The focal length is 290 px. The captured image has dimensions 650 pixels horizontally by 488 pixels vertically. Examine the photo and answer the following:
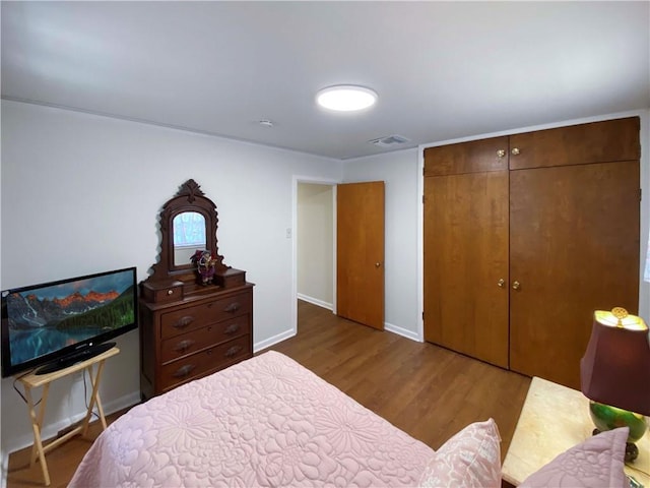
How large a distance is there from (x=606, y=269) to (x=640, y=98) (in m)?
1.29

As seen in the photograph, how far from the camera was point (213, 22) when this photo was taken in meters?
1.17

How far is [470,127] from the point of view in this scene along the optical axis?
2.66m

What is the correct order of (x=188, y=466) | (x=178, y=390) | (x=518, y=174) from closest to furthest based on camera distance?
(x=188, y=466)
(x=178, y=390)
(x=518, y=174)

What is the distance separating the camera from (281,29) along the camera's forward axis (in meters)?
1.22

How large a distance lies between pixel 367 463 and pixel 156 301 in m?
1.93

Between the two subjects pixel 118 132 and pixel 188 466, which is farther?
pixel 118 132

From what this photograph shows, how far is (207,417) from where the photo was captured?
1353mm

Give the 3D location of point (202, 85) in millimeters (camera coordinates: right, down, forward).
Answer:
(-744, -960, 1747)

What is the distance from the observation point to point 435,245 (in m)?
3.36

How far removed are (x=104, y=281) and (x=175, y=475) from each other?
1577mm

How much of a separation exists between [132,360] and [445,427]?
8.50ft

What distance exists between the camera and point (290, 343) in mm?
3562

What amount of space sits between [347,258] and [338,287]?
0.50 metres

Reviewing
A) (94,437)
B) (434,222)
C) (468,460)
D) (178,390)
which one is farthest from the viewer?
(434,222)

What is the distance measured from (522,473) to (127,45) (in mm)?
2419

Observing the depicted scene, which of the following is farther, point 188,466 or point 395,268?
point 395,268

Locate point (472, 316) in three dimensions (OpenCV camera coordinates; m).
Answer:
(1.60, 0.79, 3.11)

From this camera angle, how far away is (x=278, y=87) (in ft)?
5.81

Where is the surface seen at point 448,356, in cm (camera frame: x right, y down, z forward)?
(138, 125, 321)

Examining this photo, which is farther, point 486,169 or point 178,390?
point 486,169

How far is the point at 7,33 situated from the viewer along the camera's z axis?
1214 mm

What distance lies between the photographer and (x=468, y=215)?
121 inches
